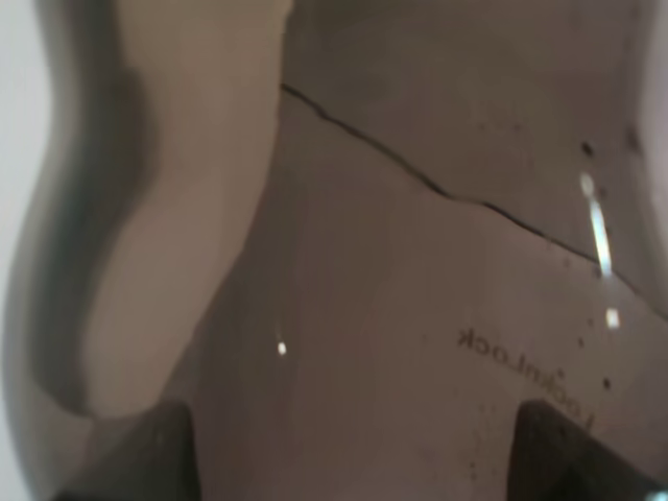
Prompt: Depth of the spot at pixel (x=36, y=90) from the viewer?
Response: It's roughly 22.7 cm from the lens.

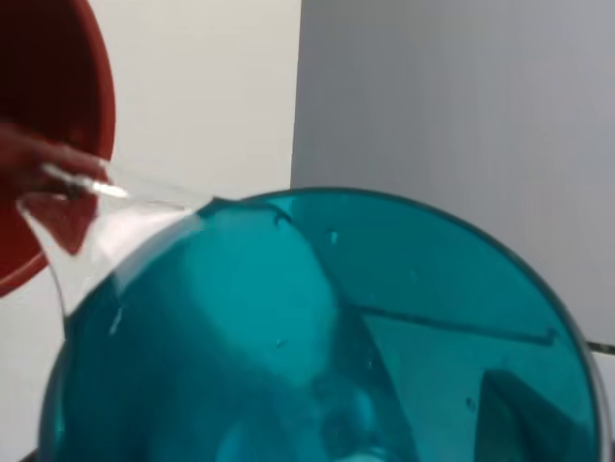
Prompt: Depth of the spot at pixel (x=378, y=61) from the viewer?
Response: It's roughly 38.8 cm from the lens.

